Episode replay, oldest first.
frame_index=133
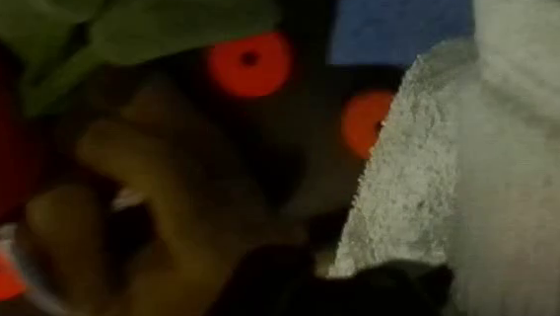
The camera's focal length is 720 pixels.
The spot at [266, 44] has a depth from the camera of 334 mm.
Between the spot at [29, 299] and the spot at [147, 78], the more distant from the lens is the spot at [29, 299].
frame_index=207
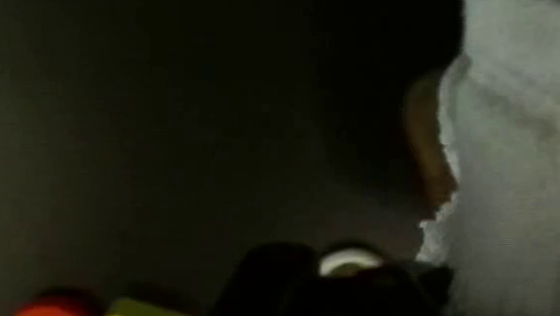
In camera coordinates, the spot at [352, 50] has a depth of 289 mm.
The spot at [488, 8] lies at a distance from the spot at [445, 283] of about 50 mm.
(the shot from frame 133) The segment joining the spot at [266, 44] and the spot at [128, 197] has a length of 94 mm.
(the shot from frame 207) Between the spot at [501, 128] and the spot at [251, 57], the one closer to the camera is the spot at [501, 128].
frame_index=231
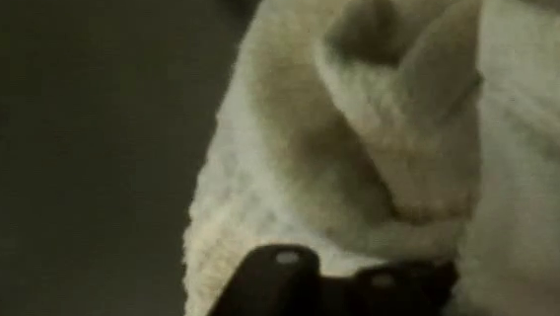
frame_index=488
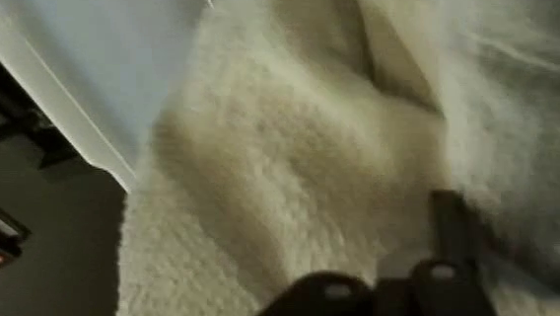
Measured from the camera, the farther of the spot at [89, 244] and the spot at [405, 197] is the spot at [89, 244].
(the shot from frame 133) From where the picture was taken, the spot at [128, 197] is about 347 mm away.
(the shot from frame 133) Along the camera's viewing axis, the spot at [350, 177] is 363 mm out.
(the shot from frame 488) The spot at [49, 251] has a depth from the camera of 596 mm.
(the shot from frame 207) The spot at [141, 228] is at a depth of 332 mm.
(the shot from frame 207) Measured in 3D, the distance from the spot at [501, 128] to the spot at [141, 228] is 238 mm.
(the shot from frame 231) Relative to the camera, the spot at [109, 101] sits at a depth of 200 mm.
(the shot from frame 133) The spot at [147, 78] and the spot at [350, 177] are 108 mm apart.
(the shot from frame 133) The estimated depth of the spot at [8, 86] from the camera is 328 mm.
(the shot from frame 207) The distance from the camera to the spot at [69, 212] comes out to 332 mm.
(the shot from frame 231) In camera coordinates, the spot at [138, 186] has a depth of 213 mm.
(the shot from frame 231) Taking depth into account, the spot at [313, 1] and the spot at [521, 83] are 46 mm apart.
